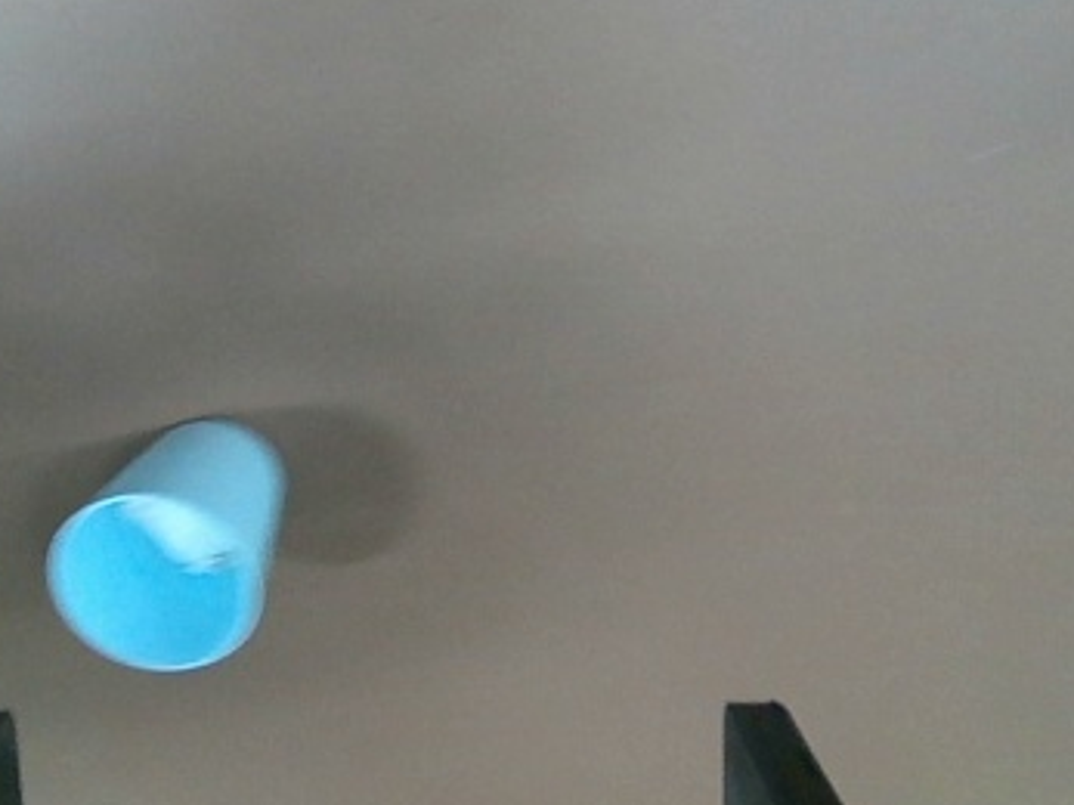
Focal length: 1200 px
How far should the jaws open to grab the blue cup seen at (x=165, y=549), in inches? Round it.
about 4 in

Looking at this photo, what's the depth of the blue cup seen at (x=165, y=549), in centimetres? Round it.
about 49 cm

